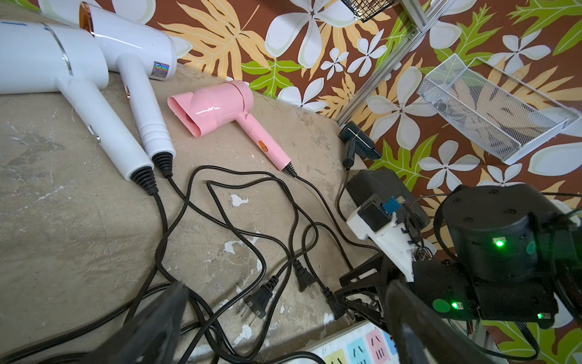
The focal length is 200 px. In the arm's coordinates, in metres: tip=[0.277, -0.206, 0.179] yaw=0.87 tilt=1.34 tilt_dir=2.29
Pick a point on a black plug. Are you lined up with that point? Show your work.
Black plug: at (257, 301)
Spot straight below the gripper: (195, 351)
Error right in the image ≈ 0.055 m
Error up in the image ≈ 0.049 m
Image right, in the arm's axes = (cos(yaw), sin(yaw)) = (cos(0.87), sin(0.87)) = (0.645, 0.764)
Image up, in the arm's axes = (-sin(yaw), cos(yaw)) = (-0.764, 0.645)
Move = error right * image right + error up * image up = 0.055 * (0.645, 0.764) + 0.049 * (-0.764, 0.645) = (-0.002, 0.074) m
Target = tip + move = (0.277, -0.206) + (-0.002, 0.074) = (0.275, -0.132) m
Length of the move = sqrt((-0.002)^2 + 0.074^2) = 0.074 m
Lined up (within 0.02 m)? 0.074 >= 0.02, so no
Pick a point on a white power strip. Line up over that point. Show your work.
White power strip: at (360, 344)
Spot straight below the gripper: (195, 351)
Error right in the image ≈ 0.204 m
Error up in the image ≈ 0.024 m
Image right, in the arm's axes = (cos(yaw), sin(yaw)) = (cos(0.87), sin(0.87)) = (0.645, 0.764)
Image up, in the arm's axes = (-sin(yaw), cos(yaw)) = (-0.764, 0.645)
Move = error right * image right + error up * image up = 0.204 * (0.645, 0.764) + 0.024 * (-0.764, 0.645) = (0.113, 0.171) m
Target = tip + move = (0.277, -0.206) + (0.113, 0.171) = (0.390, -0.035) m
Length of the move = sqrt(0.113^2 + 0.171^2) = 0.205 m
Already lined up (within 0.02 m)? 0.205 >= 0.02, so no
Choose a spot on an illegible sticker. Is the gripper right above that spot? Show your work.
Illegible sticker: at (160, 69)
Spot straight below the gripper: (195, 351)
Error right in the image ≈ -0.180 m
Error up in the image ≈ 0.332 m
Image right, in the arm's axes = (cos(yaw), sin(yaw)) = (cos(0.87), sin(0.87)) = (0.645, 0.764)
Image up, in the arm's axes = (-sin(yaw), cos(yaw)) = (-0.764, 0.645)
Move = error right * image right + error up * image up = -0.180 * (0.645, 0.764) + 0.332 * (-0.764, 0.645) = (-0.370, 0.077) m
Target = tip + move = (0.277, -0.206) + (-0.370, 0.077) = (-0.093, -0.129) m
Length of the move = sqrt((-0.370)^2 + 0.077^2) = 0.378 m
Lined up (within 0.02 m)? 0.378 >= 0.02, so no
